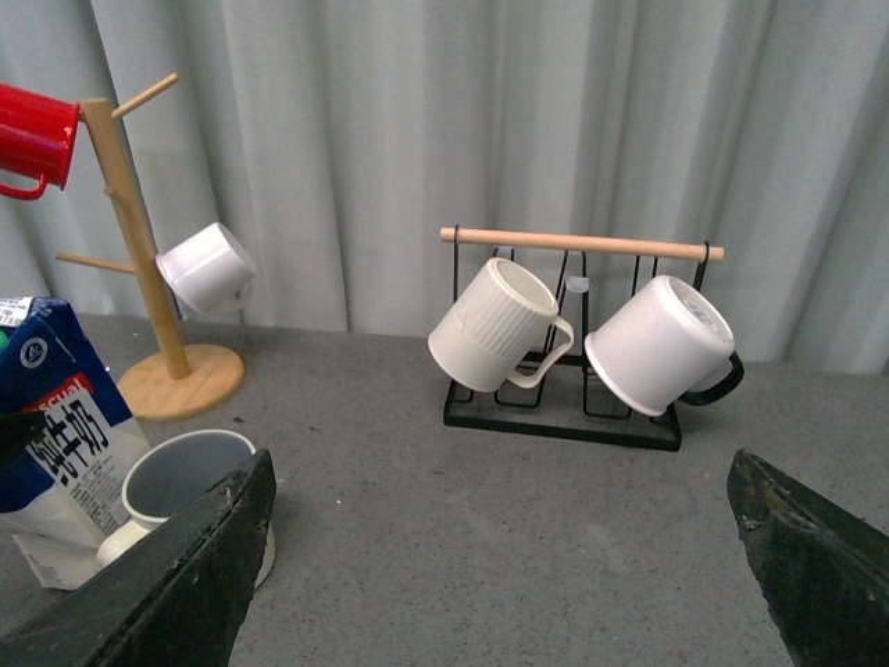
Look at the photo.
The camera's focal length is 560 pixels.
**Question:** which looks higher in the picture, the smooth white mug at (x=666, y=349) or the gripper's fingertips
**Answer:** The smooth white mug at (x=666, y=349)

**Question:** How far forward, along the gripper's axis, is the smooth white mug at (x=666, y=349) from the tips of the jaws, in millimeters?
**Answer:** 298 mm

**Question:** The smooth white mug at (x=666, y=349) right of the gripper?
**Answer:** Yes

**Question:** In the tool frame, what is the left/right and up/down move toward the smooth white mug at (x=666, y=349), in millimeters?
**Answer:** Right 165 mm / down 154 mm

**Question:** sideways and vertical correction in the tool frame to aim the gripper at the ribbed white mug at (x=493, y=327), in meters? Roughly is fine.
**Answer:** Right 0.03 m / down 0.15 m

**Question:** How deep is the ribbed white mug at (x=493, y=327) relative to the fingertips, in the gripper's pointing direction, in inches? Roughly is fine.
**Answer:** 13 in

